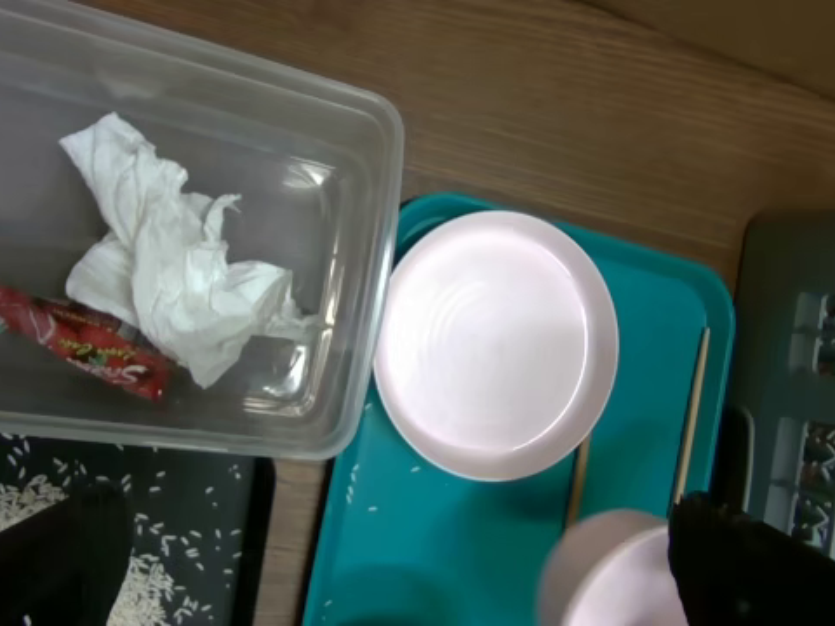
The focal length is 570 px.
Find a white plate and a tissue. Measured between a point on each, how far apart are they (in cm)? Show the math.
White plate: at (496, 357), depth ≈ 40.8 cm
Tissue: at (155, 277), depth ≈ 30.1 cm
Offset across the image ≈ 20.5 cm
Depth offset = 40.8 - 30.1 = 10.7 cm
Straight-line distance = √(offset across the image² + depth offset²) = √(20.5² + 10.7²) = 23.1 cm
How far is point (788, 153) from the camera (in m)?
0.496
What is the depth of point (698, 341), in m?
0.462
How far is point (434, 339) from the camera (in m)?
0.395
